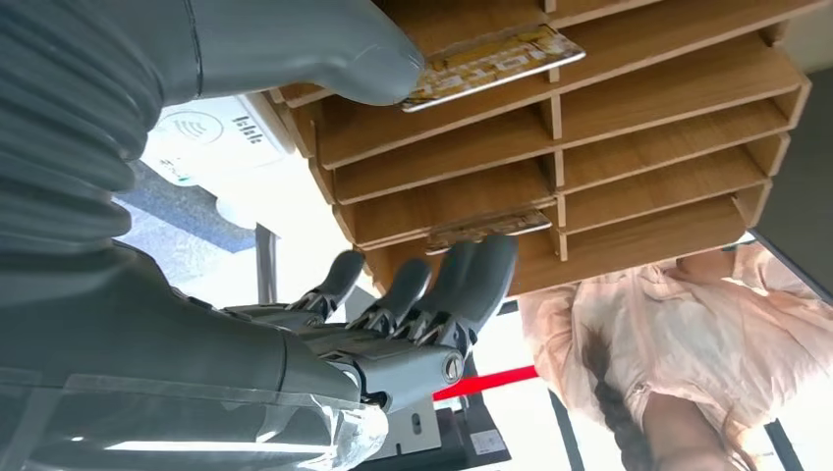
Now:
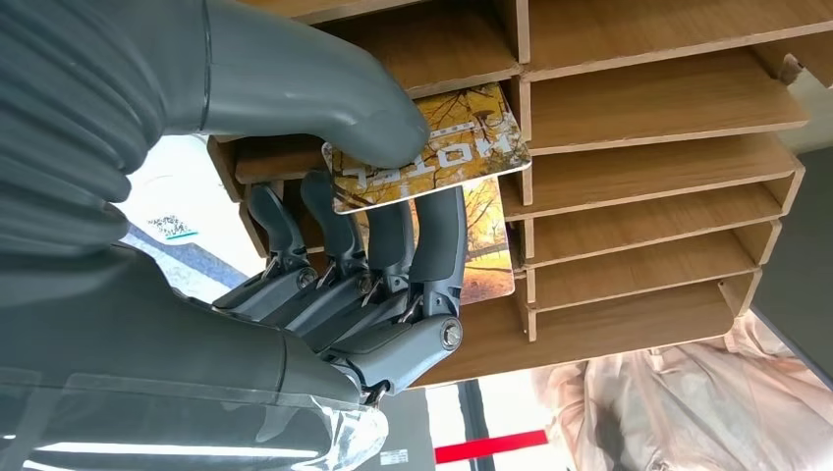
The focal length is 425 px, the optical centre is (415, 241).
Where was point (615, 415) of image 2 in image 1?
[603, 340]
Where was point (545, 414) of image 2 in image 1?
[534, 344]
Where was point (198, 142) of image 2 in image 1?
hidden
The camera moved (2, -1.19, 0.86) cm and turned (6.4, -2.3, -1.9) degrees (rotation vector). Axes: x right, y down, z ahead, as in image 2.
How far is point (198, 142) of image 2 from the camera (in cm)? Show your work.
Match in image 1: hidden, so can't triangulate
Depth by eye ≈ 20.8 cm
